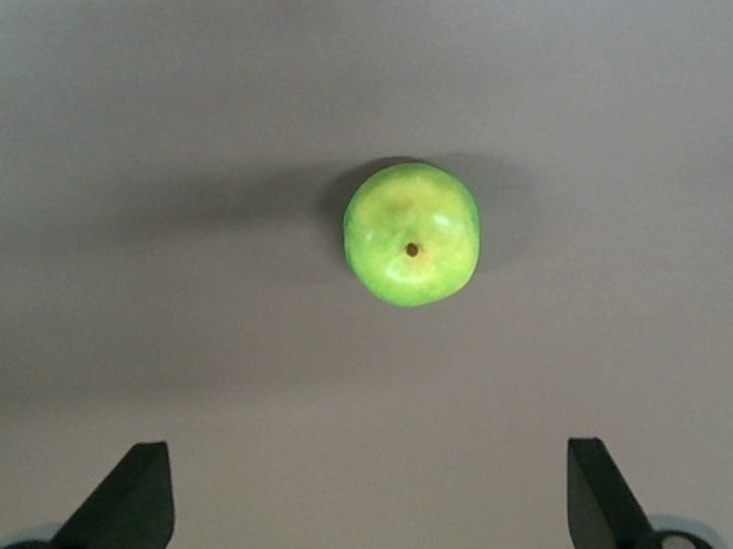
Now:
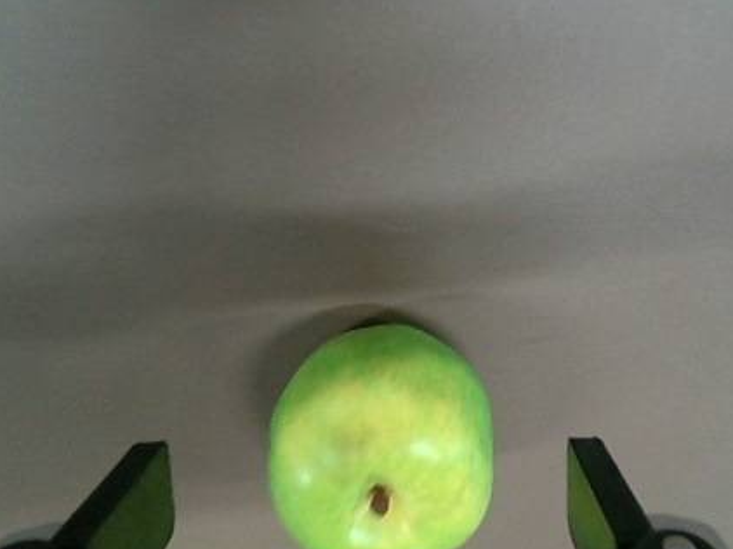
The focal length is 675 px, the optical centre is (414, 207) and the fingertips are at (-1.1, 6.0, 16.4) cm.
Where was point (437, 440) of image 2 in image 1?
[447, 210]
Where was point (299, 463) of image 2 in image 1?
[367, 221]
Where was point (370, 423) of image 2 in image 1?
[410, 196]
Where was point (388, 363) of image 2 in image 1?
[419, 171]
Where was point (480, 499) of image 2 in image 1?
[473, 249]
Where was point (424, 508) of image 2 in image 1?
[439, 251]
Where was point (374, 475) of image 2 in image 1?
[411, 227]
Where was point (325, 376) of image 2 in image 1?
[382, 178]
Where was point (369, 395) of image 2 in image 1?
[409, 182]
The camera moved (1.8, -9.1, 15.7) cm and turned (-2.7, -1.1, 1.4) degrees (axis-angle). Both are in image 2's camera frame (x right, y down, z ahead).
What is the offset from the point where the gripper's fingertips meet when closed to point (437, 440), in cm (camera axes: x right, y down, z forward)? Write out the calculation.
Same point in image 1: (447, 210)
Lens distortion: small
Without the rotation = (447, 210) rotated by (2.7, 1.1, -1.4) degrees = (460, 177)
Shift in y = 177 - 440 = -263 px
Pixels from centre = 177 - 207 = -30 px
Depth = (focal length × move down - pixels from centre × move ahead) / shift = (675 × (-9.1) - (-30) × 15.7) / (-263) = (-6142.5 - (-471)) / (-263) = -5671.5 / (-263) = 21.6 cm
Right of the camera = (x - centre x) × depth / focal length = (437 - 414) × 21.6 / 675 = 0.7 cm
Down from the camera = (y - centre y) × depth / focal length = (440 - 207) × 21.6 / 675 = 7.5 cm
From the fingertips = (right, down, depth) - fingertips = (0.7, 7.5, 21.6) - (-1.1, 6.0, 16.4) = (1.8, 1.5, 5.2) cm
Between the fingers? no
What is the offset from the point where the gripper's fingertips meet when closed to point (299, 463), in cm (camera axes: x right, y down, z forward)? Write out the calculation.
Same point in image 1: (367, 221)
Lens distortion: small
Without the rotation = (367, 221) rotated by (2.7, 1.1, -1.4) degrees = (380, 190)
Shift in y = 190 - 463 = -273 px
Pixels from centre = 190 - 207 = -17 px
Depth = (focal length × move down - pixels from centre × move ahead) / shift = (675 × (-9.1) - (-17) × 15.7) / (-273) = (-6142.5 - (-266.9)) / (-273) = -5875.6 / (-273) = 21.5 cm
Right of the camera = (x - centre x) × depth / focal length = (299 - 414) × 21.5 / 675 = -3.7 cm
Down from the camera = (y - centre y) × depth / focal length = (463 - 207) × 21.5 / 675 = 8.2 cm
From the fingertips = (right, down, depth) - fingertips = (-3.7, 8.2, 21.5) - (-1.1, 6.0, 16.4) = (-2.6, 2.2, 5.1) cm
Between the fingers? no
